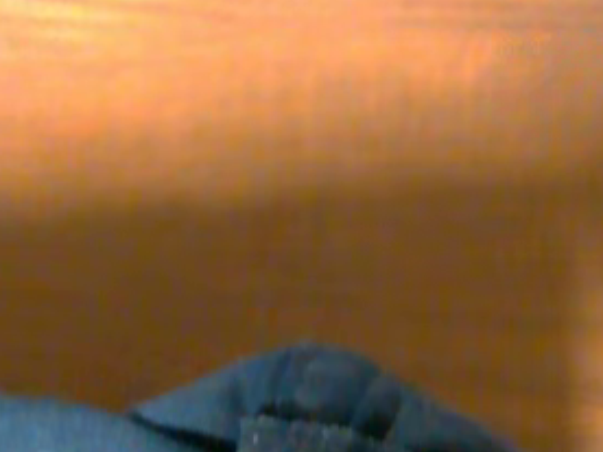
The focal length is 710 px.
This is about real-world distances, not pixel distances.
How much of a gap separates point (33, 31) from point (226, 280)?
189mm

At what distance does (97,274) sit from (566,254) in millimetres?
222

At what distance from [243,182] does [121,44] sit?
0.360 feet

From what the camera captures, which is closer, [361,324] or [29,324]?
[361,324]

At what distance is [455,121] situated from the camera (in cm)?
33.4

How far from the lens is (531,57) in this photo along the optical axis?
1.099 ft

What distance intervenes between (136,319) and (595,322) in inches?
8.24

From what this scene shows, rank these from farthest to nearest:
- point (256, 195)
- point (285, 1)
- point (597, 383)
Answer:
point (285, 1) > point (256, 195) > point (597, 383)

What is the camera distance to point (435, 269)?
1.033 feet

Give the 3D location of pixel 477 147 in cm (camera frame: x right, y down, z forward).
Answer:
(8.2, -3.6, 32.8)

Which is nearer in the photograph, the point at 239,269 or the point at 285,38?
the point at 239,269

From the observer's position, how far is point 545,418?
0.285 metres

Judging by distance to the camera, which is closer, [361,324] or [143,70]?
[361,324]

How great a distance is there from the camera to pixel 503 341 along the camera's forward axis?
29.8cm

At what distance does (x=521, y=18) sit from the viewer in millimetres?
342

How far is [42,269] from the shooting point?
0.362 meters

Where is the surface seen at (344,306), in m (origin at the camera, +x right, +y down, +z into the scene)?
(0.020, 0.037, 0.320)

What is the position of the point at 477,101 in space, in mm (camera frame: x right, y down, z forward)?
(83, -58, 334)

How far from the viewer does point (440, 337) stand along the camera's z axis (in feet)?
1.000

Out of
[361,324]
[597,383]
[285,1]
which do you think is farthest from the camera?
[285,1]

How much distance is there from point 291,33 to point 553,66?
131 mm

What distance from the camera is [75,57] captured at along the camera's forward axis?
1.303 ft

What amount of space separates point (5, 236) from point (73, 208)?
0.128 ft
